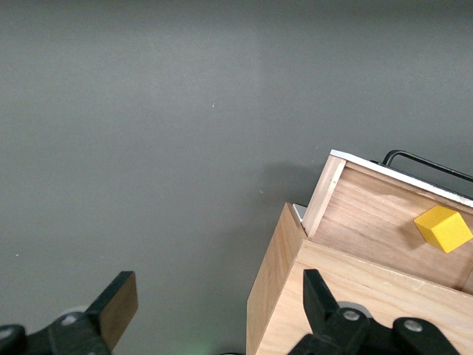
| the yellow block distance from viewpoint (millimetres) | 435 |
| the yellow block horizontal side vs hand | right |
